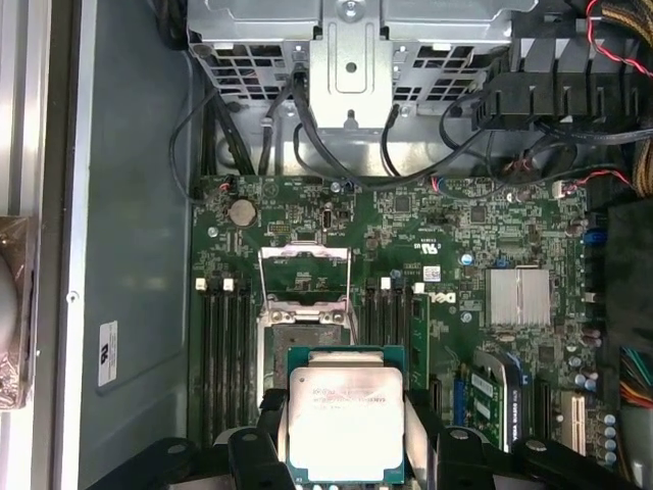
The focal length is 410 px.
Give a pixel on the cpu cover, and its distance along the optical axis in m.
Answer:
[305,275], 0.311 m

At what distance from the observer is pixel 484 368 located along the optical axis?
10.65 inches

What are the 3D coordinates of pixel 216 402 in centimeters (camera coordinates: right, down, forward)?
(-8.1, 11.6, 30.5)

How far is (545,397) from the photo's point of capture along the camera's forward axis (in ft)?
0.972

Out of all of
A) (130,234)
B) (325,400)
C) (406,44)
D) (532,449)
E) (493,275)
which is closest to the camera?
(532,449)

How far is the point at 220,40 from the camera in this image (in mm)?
240

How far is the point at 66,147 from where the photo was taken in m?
0.166

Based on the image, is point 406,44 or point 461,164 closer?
point 406,44

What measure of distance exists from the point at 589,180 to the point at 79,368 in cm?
34.9

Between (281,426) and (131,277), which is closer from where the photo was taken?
(281,426)

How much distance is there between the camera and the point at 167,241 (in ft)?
0.903

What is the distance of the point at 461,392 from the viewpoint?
0.293 meters

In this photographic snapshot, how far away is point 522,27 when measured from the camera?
0.233 meters

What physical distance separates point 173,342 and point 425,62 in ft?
0.841

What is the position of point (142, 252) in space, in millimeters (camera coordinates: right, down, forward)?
(-107, 2, 237)

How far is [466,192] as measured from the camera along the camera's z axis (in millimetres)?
312

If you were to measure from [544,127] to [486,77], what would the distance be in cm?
5.8

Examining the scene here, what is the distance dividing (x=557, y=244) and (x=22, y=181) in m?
0.441
